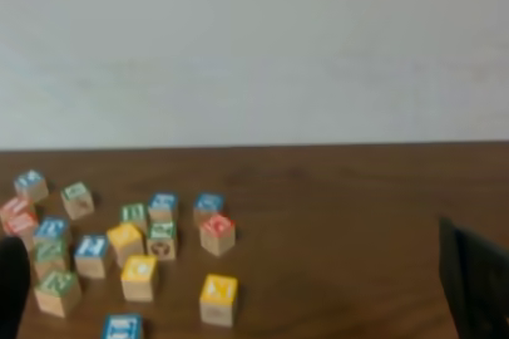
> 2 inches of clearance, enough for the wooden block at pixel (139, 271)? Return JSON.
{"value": true}
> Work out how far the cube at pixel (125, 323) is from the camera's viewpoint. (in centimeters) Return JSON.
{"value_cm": 35.2}
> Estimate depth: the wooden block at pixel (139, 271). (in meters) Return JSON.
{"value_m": 0.404}
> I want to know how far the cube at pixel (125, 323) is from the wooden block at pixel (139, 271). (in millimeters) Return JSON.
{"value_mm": 57}
